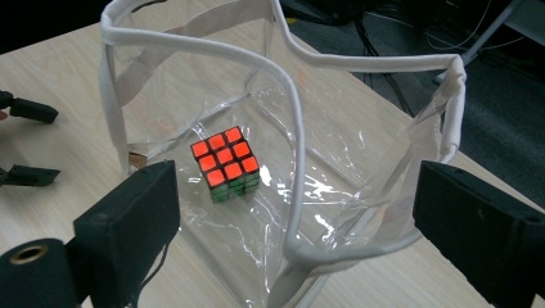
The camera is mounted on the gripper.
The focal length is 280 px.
| the cube measured width (cm) | 5.4 |
| the bag camera depth (cm) | 43.6 |
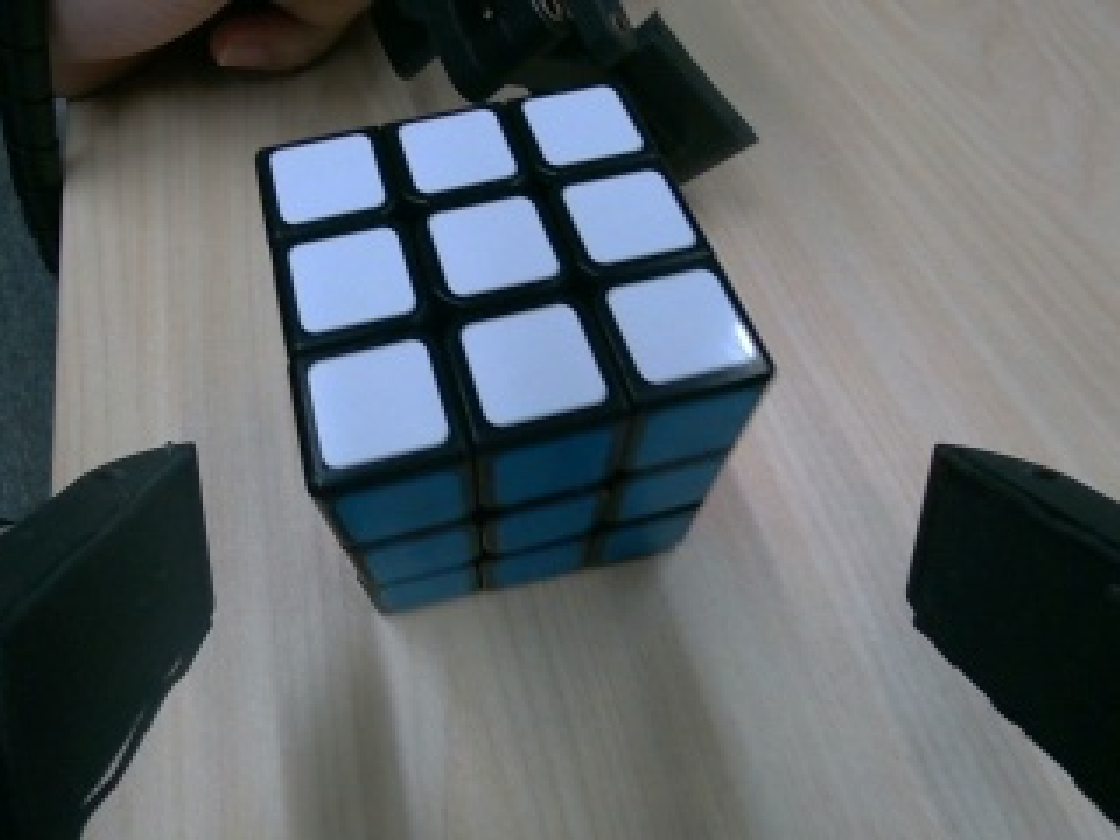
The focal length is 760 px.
| the black-framed puzzle cube measured width (cm) | 5.5 |
| the black-framed puzzle cube camera depth (cm) | 8.9 |
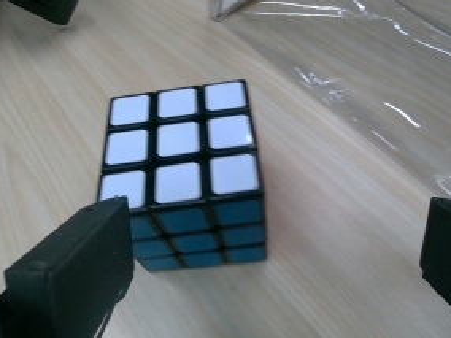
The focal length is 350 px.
| the black-framed puzzle cube camera depth (cm) | 11.8 |
